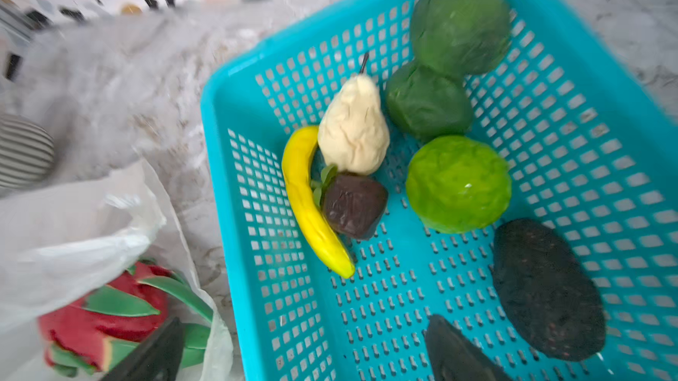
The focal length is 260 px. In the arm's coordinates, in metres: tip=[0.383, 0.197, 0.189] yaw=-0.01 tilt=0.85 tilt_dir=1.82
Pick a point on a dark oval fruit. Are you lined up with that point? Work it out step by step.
Dark oval fruit: at (549, 295)
Going straight down, the gripper lands at: (351, 299)
Offset right in the picture ~ 0.133 m
Offset up in the picture ~ 0.005 m
Picture right, in the arm's axes = (cos(yaw), sin(yaw)) = (cos(-0.01), sin(-0.01)) = (1.000, -0.010)
Picture up, in the arm's axes = (-sin(yaw), cos(yaw)) = (0.010, 1.000)
Move = offset right * picture right + offset up * picture up = 0.133 * (1.000, -0.010) + 0.005 * (0.010, 1.000) = (0.133, 0.004) m
Goal = tip + move = (0.383, 0.197) + (0.133, 0.004) = (0.516, 0.201) m
Length of the move = sqrt(0.133**2 + 0.004**2) = 0.133 m
Lined up (within 0.02 m)? 0.133 >= 0.02, so no
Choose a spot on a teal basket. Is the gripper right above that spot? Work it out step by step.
Teal basket: at (332, 346)
Going straight down, the gripper lands at: (351, 299)
Offset right in the picture ~ -0.019 m
Offset up in the picture ~ -0.036 m
Picture right, in the arm's axes = (cos(yaw), sin(yaw)) = (cos(-0.01), sin(-0.01)) = (1.000, -0.010)
Picture up, in the arm's axes = (-sin(yaw), cos(yaw)) = (0.010, 1.000)
Move = offset right * picture right + offset up * picture up = -0.019 * (1.000, -0.010) + (-0.036) * (0.010, 1.000) = (-0.019, -0.036) m
Goal = tip + move = (0.383, 0.197) + (-0.019, -0.036) = (0.364, 0.161) m
Length of the move = sqrt((-0.019)**2 + (-0.036)**2) = 0.041 m
Lined up (within 0.02 m)? 0.041 >= 0.02, so no
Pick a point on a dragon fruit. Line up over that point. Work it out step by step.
Dragon fruit: at (95, 330)
Going straight down, the gripper lands at: (351, 299)
Offset right in the picture ~ -0.206 m
Offset up in the picture ~ -0.020 m
Picture right, in the arm's axes = (cos(yaw), sin(yaw)) = (cos(-0.01), sin(-0.01)) = (1.000, -0.010)
Picture up, in the arm's axes = (-sin(yaw), cos(yaw)) = (0.010, 1.000)
Move = offset right * picture right + offset up * picture up = -0.206 * (1.000, -0.010) + (-0.020) * (0.010, 1.000) = (-0.206, -0.018) m
Goal = tip + move = (0.383, 0.197) + (-0.206, -0.018) = (0.177, 0.179) m
Length of the move = sqrt((-0.206)**2 + (-0.018)**2) = 0.207 m
Lined up already (within 0.02 m)? 0.207 >= 0.02, so no
